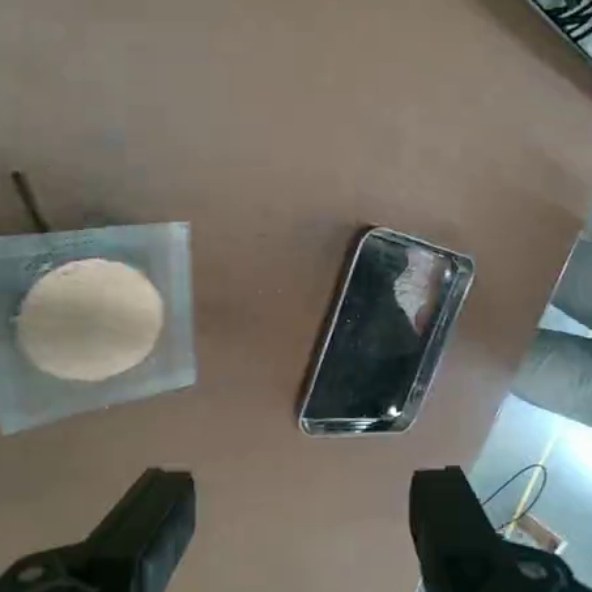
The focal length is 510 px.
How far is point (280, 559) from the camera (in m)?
0.688
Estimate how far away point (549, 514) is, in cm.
299.9
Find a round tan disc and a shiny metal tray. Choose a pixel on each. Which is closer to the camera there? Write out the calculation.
Round tan disc: pixel (92, 314), depth ≈ 31.0 cm
Shiny metal tray: pixel (400, 297), depth ≈ 63.5 cm
Depths: 31.0 < 63.5
Closer to the camera: round tan disc
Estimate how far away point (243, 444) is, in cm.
58.1
